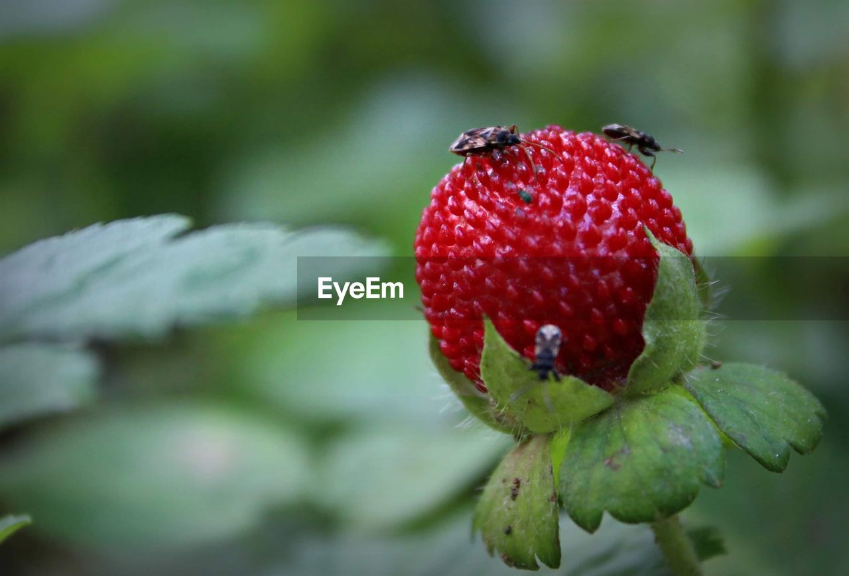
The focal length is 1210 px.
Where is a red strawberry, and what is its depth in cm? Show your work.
Position in the image: (545, 253)
Endpoints: (423, 287), (680, 215)
Apparent span = √((680 - 423)² + (287 - 215)²) = 267 px
Actual span ≈ 1.2 cm
Depth = focal length × actual span / apparent span = 1210 × 1.2 / 267 = 5.4 cm
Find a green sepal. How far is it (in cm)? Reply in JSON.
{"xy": [670, 323], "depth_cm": 5.2}
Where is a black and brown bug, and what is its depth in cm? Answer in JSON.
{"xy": [494, 143], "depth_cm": 5.5}
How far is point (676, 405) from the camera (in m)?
0.05
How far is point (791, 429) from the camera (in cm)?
5.2
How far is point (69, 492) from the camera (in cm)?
8.1
